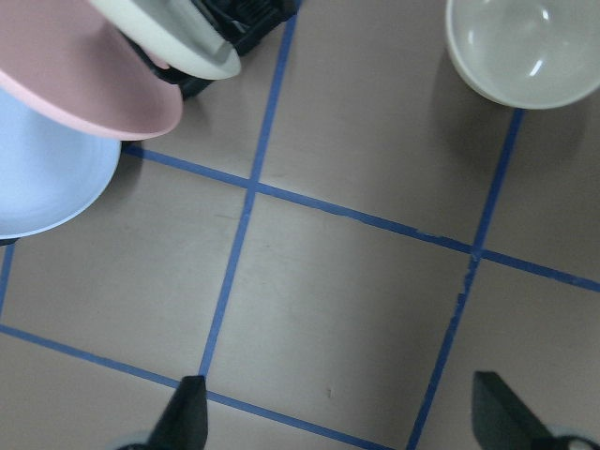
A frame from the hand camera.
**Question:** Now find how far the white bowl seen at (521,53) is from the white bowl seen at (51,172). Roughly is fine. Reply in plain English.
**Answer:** Close to 47 centimetres.

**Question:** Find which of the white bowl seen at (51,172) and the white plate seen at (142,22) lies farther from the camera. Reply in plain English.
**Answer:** My answer is the white bowl.

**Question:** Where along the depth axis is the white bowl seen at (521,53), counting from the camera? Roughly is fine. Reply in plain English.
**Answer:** About 42 centimetres.

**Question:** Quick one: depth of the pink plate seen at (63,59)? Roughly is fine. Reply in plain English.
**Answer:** 32 centimetres from the camera.

